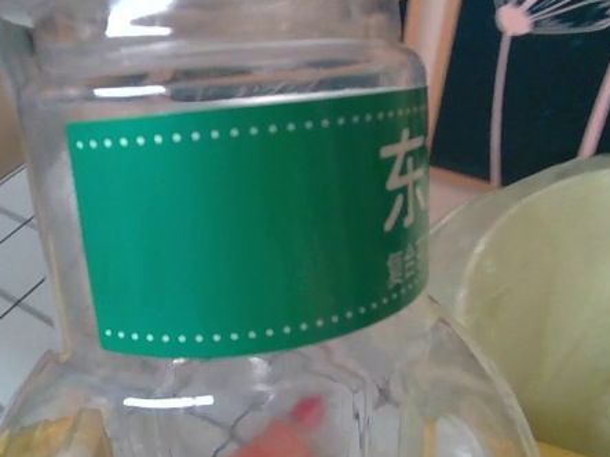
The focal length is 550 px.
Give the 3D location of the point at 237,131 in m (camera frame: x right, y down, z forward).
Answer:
(-0.008, -0.012, 0.066)

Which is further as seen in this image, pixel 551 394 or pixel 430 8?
pixel 430 8

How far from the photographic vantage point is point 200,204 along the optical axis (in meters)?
0.066

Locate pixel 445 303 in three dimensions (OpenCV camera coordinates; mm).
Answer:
(57, 31, 228)

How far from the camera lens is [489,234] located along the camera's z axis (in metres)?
0.249

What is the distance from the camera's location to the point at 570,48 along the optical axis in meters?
0.466

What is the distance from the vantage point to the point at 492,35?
19.12 inches

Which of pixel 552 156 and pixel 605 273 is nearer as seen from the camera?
pixel 605 273

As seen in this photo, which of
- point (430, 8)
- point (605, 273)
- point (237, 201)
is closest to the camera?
point (237, 201)

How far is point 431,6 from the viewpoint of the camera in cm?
49.3

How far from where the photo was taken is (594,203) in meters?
0.282

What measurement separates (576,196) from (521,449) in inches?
9.09

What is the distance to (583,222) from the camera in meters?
0.282

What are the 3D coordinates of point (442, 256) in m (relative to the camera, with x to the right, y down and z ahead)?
(0.060, 0.013, 0.247)

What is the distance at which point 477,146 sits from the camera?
1.828 ft

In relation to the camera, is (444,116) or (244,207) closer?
(244,207)

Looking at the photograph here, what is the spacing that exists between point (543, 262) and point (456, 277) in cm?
6.7

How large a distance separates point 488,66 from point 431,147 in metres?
0.103

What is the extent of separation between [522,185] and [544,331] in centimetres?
9.9

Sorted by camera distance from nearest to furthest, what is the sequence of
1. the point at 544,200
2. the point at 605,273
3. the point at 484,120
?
the point at 544,200, the point at 605,273, the point at 484,120

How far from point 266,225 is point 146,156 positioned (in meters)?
0.017

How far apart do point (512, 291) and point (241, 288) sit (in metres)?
0.224

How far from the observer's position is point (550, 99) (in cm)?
49.8
